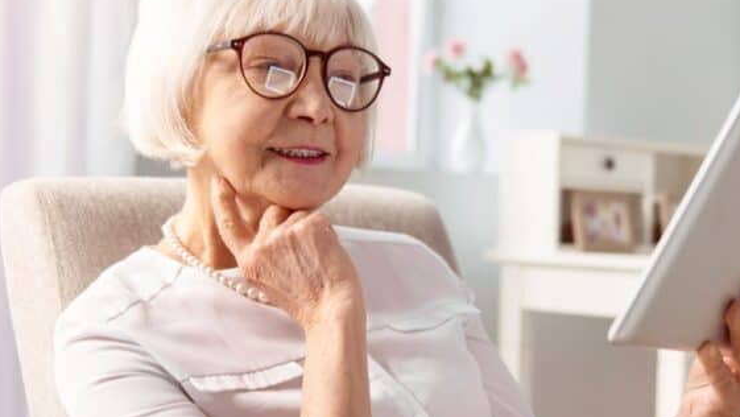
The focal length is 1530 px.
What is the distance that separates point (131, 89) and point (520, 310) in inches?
74.5

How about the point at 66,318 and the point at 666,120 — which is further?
the point at 666,120

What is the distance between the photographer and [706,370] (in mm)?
1461

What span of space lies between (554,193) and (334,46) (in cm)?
188

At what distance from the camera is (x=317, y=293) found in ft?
4.52

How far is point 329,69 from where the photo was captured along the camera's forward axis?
1.46m

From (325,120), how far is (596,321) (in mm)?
2463

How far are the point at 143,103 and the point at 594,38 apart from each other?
233 centimetres

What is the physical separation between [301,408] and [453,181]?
217 cm

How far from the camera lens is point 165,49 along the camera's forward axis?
1459mm

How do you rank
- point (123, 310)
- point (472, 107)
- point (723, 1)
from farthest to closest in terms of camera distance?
point (723, 1), point (472, 107), point (123, 310)

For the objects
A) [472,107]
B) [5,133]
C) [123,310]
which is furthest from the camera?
[472,107]

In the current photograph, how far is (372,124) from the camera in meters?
1.57

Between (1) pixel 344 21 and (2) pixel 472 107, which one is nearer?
(1) pixel 344 21

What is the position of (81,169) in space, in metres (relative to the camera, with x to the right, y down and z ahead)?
(-0.44, -0.06, 2.37)

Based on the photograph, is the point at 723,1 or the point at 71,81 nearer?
the point at 71,81

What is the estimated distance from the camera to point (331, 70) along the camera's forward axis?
4.79 ft

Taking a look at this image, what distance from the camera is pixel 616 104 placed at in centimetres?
378

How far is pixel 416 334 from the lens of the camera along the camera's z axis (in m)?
1.59

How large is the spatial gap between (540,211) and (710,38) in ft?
3.62

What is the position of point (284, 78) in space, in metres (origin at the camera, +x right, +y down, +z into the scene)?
(-0.08, -0.12, 1.44)

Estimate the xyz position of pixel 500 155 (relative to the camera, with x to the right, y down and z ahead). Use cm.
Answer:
(31, -13, 366)

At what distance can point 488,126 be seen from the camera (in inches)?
147
